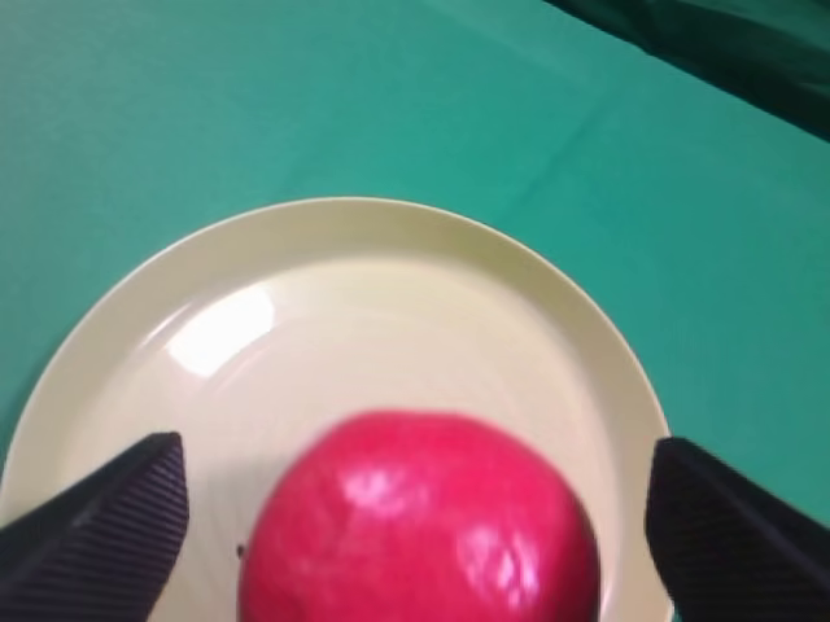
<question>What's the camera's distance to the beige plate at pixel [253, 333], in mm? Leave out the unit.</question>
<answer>218</answer>
